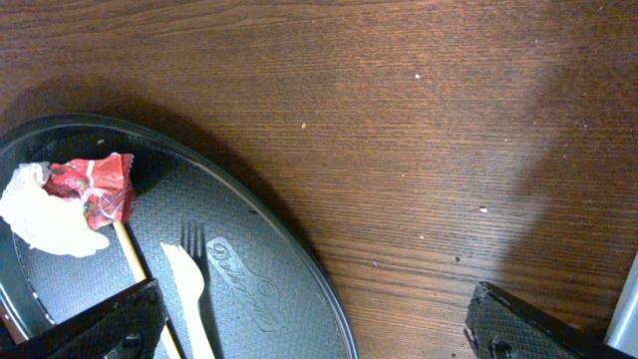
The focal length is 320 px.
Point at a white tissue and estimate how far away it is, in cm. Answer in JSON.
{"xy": [43, 215], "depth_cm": 24.0}
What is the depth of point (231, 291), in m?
0.247
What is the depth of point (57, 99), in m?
0.236
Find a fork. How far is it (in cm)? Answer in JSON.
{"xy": [189, 279], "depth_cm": 25.3}
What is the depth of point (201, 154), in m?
0.214
